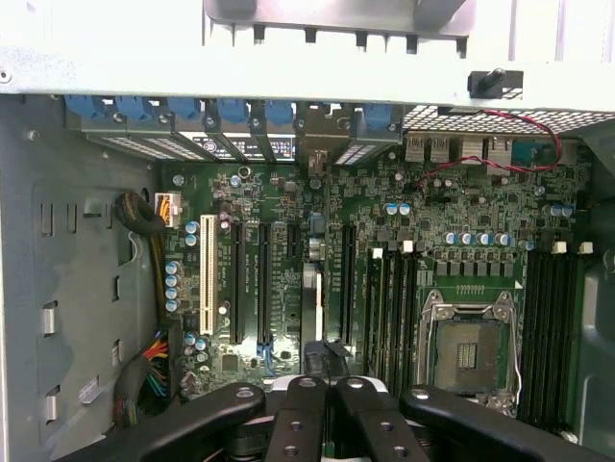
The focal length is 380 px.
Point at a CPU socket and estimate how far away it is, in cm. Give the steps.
Position in the image: (467, 351)
Edges: (416, 351), (516, 352)
Apparent size = sqrt((516 - 416)^2 + (352 - 351)^2) = 100 px
Real size: about 8.0 cm
Depth = focal length * real size / apparent size = 380 * 8.0 / 100 = 30.4 cm
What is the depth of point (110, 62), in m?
0.124
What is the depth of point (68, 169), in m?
0.172
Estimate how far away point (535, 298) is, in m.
0.288
